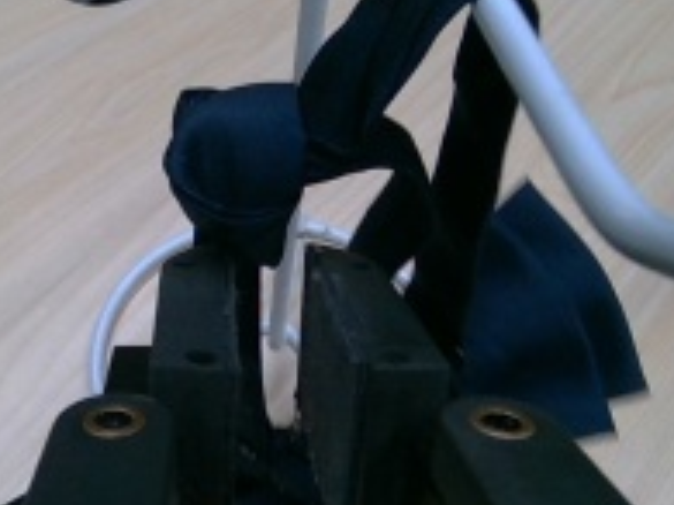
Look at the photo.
- Which is nearest the camera out of the spot at 648,288 and the spot at 430,416? Tell me briefly.
- Should be the spot at 430,416.
- What's the z-distance of the spot at 278,32 from the camera (centimetres)? Answer in a sentence.
- It's about 40.2 cm away.
- what is distance of the spot at 392,492 to the camera
Answer in centimetres. Tell me briefly.
- 8.4 cm.
- What's the 3D distance the spot at 430,416 to the spot at 115,185 (centimetres)? Tell me briefly.
- Approximately 26.9 cm.
